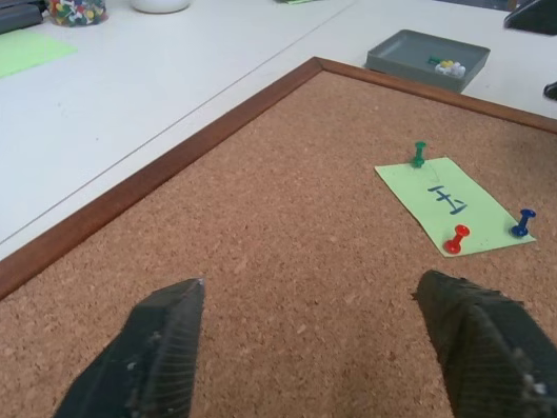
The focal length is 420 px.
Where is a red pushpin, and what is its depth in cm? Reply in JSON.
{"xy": [455, 240], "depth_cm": 18.9}
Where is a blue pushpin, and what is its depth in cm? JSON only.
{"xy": [523, 222], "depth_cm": 19.6}
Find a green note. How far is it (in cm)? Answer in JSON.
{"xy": [451, 207], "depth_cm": 21.4}
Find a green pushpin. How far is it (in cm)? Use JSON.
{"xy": [418, 157], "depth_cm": 23.8}
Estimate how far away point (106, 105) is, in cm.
31.0
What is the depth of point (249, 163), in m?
0.24
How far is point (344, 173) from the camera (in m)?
0.23
